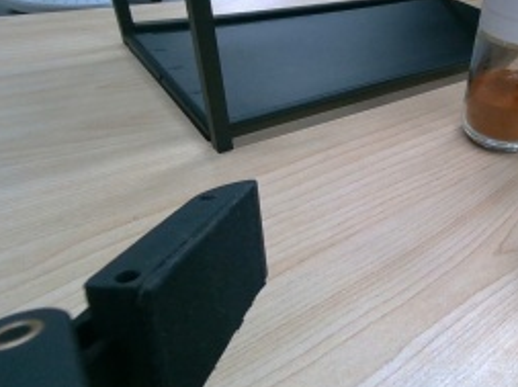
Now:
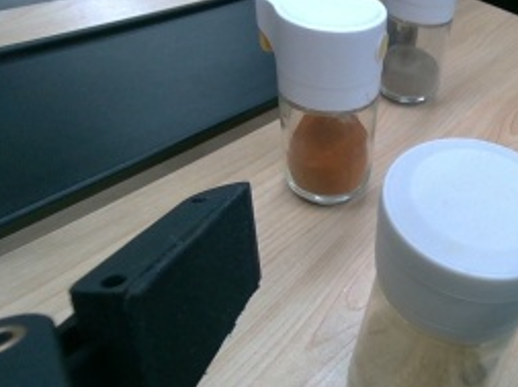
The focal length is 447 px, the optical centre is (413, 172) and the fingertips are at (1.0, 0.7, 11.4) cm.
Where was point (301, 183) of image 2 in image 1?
[480, 126]
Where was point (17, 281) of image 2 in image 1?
[249, 167]
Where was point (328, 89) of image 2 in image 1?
out of view
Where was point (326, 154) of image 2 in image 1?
[509, 99]
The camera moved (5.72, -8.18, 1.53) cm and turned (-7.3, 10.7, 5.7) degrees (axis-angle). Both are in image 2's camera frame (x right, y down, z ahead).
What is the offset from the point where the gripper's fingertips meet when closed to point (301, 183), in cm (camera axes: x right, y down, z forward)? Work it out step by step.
Same point in image 1: (480, 126)
Lens distortion: small
Corrected for the turn = (480, 126) rotated by (7.3, -10.7, -5.7) degrees = (389, 66)
Disparity in y = 66 - 183 = -117 px
Pixels from centre = 66 - 172 = -106 px
Depth = (focal length · move down - pixels from centre · move ahead) / disparity = (447 · (-8.18) - (-106) · 1.53) / (-117) = (-3656.46 - (-162.18)) / (-117) = -3494.28 / (-117) = 29.9 cm
Right of the camera = (x - centre x) · depth / focal length = (301 - 413) · 29.9 / 447 = -7.5 cm
Down from the camera = (y - centre y) · depth / focal length = (183 - 172) · 29.9 / 447 = 0.7 cm
Offset = (right, down, depth) - fingertips = (-7.5, 0.7, 29.9) - (1.0, 0.7, 11.4) = (-8.5, 0.0, 18.5) cm
Between the fingers? no
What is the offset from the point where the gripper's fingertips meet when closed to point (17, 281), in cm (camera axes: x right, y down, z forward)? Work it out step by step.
Same point in image 1: (249, 167)
Lens distortion: small
Corrected for the turn = (249, 167) rotated by (7.3, -10.7, -5.7) degrees = (142, 129)
Disparity in y = 129 - 281 = -152 px
Pixels from centre = 129 - 172 = -43 px
Depth = (focal length · move down - pixels from centre · move ahead) / disparity = (447 · (-8.18) - (-43) · 1.53) / (-152) = (-3656.46 - (-65.79)) / (-152) = -3590.67 / (-152) = 23.6 cm
Right of the camera ≈ -21.2 cm
Down from the camera ≈ 5.8 cm
Offset = (right, down, depth) - fingertips = (-21.2, 5.8, 23.6) - (1.0, 0.7, 11.4) = (-22.2, 5.1, 12.2) cm
Between the fingers? no
